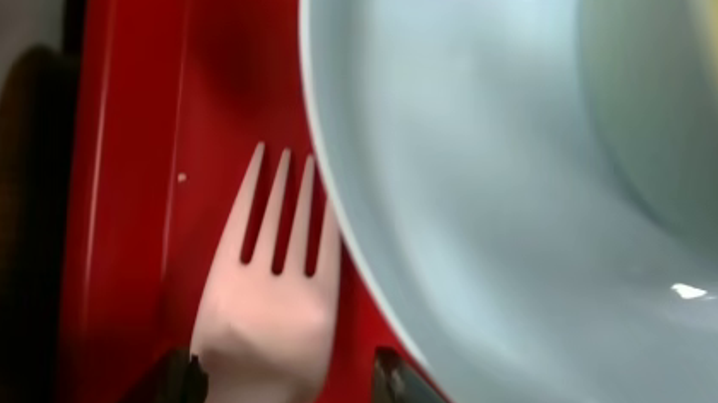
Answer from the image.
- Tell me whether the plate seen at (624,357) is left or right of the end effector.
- Right.
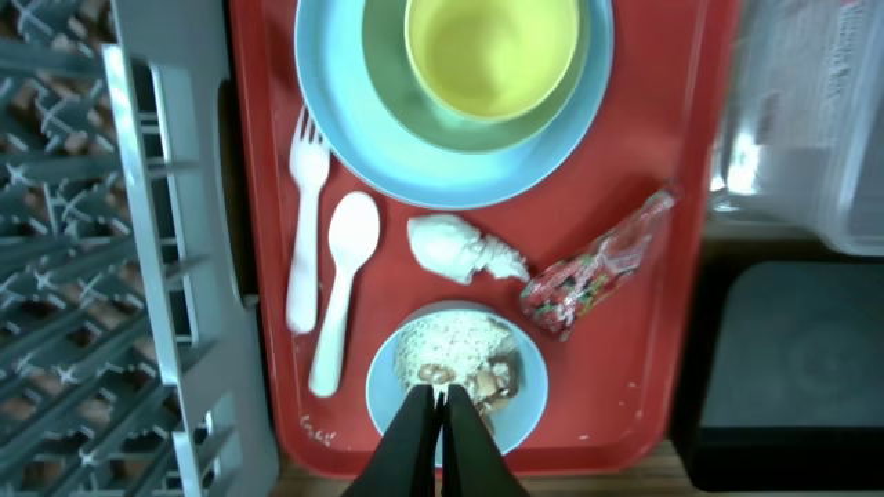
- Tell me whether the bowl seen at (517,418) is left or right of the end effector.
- Right.
